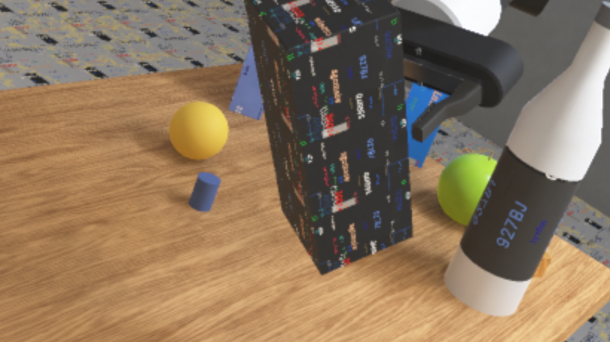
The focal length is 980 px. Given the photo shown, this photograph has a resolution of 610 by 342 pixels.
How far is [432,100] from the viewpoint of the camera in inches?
44.42

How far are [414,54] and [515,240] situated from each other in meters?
0.284

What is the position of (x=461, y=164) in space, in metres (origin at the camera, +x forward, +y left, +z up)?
(1.035, -0.167, 0.007)

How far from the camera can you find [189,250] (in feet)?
2.733

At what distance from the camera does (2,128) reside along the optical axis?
90.7 cm

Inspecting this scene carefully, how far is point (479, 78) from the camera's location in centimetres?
63.2

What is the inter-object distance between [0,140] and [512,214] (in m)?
0.454

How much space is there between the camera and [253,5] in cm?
56.8

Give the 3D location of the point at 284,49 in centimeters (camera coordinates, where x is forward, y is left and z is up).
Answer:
(53.6, 1.1, 6.6)

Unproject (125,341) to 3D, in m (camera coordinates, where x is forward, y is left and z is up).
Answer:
(0.703, 0.123, -0.117)

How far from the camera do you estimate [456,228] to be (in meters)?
1.049

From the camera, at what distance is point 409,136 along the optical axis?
115.0 centimetres

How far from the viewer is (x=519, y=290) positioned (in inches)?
35.64

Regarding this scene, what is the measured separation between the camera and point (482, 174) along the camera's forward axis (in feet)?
3.352
